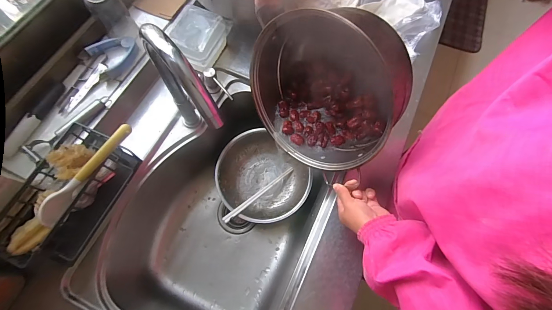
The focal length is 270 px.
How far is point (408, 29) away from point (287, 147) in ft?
1.467

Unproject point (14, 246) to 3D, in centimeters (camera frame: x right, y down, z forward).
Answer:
(-40.2, 14.0, 41.9)

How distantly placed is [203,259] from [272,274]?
0.180 meters

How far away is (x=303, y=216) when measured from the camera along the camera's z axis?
73.8cm

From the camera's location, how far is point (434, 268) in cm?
32.2

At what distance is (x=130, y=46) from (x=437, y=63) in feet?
5.554

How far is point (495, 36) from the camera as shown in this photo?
1.614m

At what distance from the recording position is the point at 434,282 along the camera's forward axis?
32.4 cm

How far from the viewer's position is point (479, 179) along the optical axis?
0.251 meters

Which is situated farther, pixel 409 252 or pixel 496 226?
pixel 409 252

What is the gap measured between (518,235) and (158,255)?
68.4 centimetres

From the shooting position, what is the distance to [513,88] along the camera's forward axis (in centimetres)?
26.1

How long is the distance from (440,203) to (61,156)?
56.0cm

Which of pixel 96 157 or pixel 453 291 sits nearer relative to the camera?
pixel 453 291

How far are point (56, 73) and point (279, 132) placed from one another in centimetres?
46.7

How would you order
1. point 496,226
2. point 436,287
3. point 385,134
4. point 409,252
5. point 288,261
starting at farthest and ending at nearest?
point 288,261 > point 385,134 > point 409,252 > point 436,287 > point 496,226

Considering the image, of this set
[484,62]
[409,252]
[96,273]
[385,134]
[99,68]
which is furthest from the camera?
[484,62]

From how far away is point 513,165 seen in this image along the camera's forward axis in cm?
22.1

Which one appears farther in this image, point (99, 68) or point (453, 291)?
point (99, 68)

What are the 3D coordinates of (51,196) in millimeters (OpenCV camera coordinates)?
(-350, 65, 425)

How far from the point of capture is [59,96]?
0.549 metres

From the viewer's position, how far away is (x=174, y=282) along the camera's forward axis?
648 mm

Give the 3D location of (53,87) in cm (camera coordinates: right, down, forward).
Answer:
(-44.8, -13.6, 54.7)
